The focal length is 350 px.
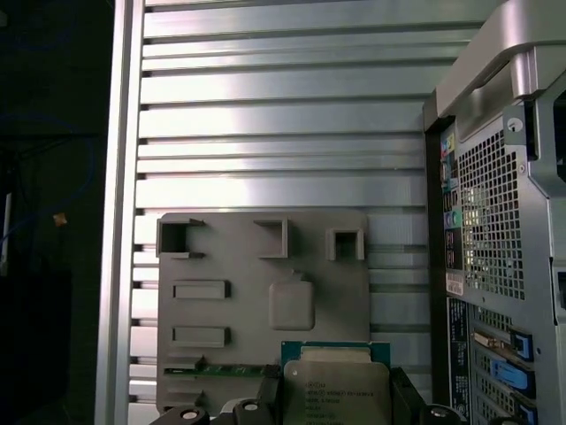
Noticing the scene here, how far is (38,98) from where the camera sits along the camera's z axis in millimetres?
1333

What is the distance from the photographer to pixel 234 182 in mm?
378

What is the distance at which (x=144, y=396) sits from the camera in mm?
366

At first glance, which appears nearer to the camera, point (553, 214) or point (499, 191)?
point (553, 214)

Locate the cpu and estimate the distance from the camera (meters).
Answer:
(336, 391), 0.126 meters

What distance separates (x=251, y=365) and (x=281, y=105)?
27.3 cm

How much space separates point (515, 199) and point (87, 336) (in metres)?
1.375

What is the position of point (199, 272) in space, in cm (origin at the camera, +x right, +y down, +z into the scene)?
(-8.8, 5.8, 36.5)

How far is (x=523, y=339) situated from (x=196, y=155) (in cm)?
33.0

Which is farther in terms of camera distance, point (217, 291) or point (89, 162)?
point (89, 162)

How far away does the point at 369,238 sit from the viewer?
1.178 ft

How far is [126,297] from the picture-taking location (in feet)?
1.236

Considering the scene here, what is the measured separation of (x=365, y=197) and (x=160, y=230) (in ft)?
0.681

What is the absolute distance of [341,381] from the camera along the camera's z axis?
0.415 feet

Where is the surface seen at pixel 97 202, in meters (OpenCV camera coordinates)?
(-0.678, -0.053, 1.269)

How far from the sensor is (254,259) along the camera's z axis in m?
0.361

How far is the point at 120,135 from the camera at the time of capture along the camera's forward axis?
15.61 inches
